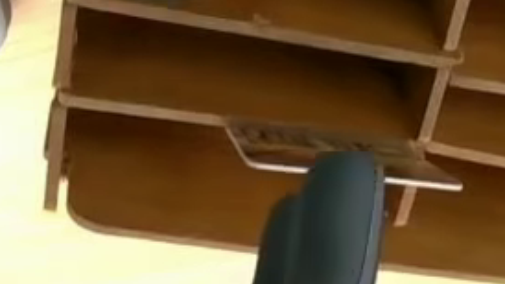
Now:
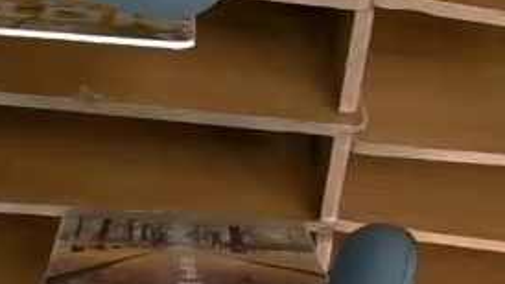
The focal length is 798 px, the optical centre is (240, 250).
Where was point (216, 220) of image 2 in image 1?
[342, 136]
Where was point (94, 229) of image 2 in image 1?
[254, 136]
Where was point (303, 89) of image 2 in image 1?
[414, 32]
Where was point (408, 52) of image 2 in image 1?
[476, 19]
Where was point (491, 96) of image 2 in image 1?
out of view
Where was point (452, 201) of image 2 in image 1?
out of view
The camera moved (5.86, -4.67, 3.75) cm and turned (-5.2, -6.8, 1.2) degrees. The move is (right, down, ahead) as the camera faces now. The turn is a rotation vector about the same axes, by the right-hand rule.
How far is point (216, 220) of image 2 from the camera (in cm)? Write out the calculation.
Same point in image 1: (342, 136)
Lens distortion: small
With the camera's turn undone = (342, 136) rotated by (5.2, 6.8, -1.2) degrees = (440, 54)
Parallax in x = 440 − 216 = 224 px
Pixels from centre = 440 − 240 = 200 px
Depth = (focal length × move right − pixels from centre × move ahead) / parallax = (798 × 5.86 − 200 × 3.75) / 224 = (4676.28 − 750) / 224 = 3926.28 / 224 = 17.5 cm
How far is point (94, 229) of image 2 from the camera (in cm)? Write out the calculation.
Same point in image 1: (254, 136)
Lens distortion: small
With the camera's turn undone = (254, 136) rotated by (5.2, 6.8, -1.2) degrees = (347, 58)
Parallax in x = 347 − 94 = 253 px
Pixels from centre = 347 − 240 = 107 px
Depth = (focal length × move right − pixels from centre × move ahead) / parallax = (798 × 5.86 − 107 × 3.75) / 253 = (4676.28 − 401.25) / 253 = 4275.03 / 253 = 16.9 cm
